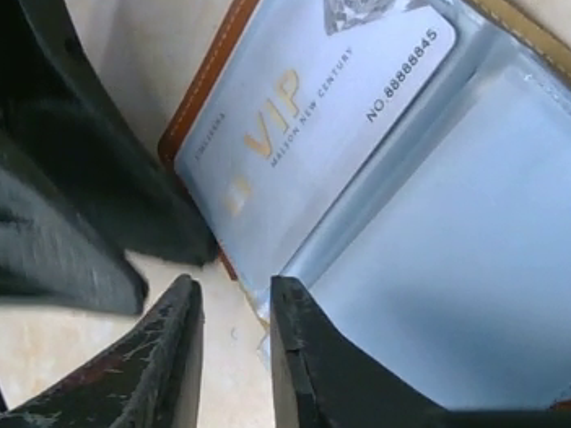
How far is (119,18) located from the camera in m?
0.258

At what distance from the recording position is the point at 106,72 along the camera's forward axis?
26.2cm

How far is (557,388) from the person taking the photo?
0.126 metres

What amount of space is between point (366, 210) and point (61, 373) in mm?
172

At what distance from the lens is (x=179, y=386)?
0.117 m

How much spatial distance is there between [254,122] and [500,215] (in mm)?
79

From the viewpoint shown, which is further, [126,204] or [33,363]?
[33,363]

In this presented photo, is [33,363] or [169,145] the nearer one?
[169,145]

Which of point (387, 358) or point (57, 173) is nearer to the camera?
point (387, 358)

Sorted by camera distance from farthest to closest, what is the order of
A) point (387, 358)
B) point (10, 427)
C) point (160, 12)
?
1. point (160, 12)
2. point (387, 358)
3. point (10, 427)

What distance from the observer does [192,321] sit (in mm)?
139

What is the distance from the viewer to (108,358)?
0.326 feet

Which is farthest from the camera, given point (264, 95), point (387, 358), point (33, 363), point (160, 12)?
point (33, 363)

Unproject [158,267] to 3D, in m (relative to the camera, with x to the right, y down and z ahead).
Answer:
(-0.043, 0.018, 0.235)

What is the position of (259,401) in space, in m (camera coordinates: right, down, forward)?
(-0.008, 0.053, 0.201)

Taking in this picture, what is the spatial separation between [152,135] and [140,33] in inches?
1.51

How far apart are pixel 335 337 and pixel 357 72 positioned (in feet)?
0.255

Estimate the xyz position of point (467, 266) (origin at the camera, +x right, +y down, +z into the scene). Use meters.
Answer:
(0.035, 0.010, 0.140)

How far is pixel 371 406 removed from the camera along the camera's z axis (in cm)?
8.2

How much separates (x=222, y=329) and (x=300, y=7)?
0.317 feet

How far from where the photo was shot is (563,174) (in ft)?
0.416

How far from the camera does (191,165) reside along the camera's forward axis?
21.2 cm

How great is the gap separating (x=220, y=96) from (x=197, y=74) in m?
0.021
